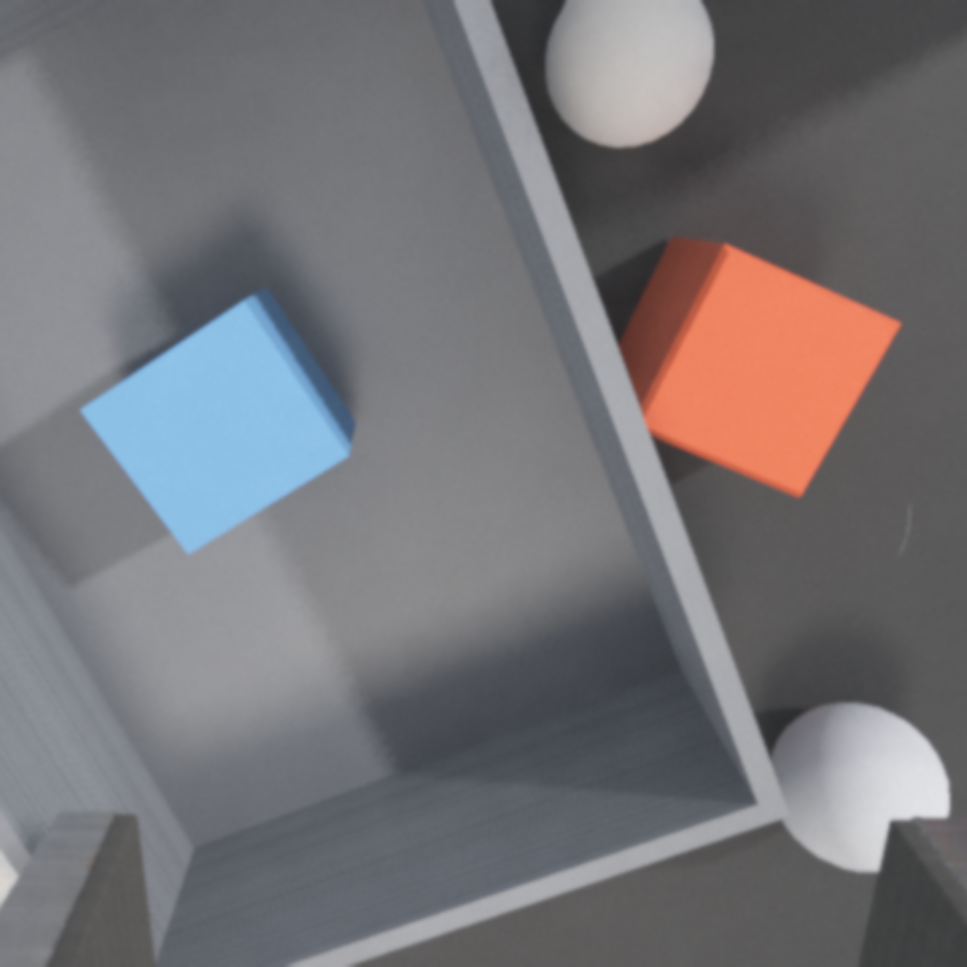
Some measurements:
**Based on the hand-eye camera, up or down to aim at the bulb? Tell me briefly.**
It's up.

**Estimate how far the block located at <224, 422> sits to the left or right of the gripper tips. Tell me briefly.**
Looks like 5.2 cm to the left.

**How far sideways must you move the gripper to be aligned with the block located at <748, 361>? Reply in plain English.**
Roughly 6.0 cm to the right for the block located at <748, 361>.

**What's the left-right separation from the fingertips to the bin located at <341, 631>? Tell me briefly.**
That's 2.9 cm to the left.

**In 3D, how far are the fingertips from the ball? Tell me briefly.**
The fingertips are 16.9 cm from the ball.

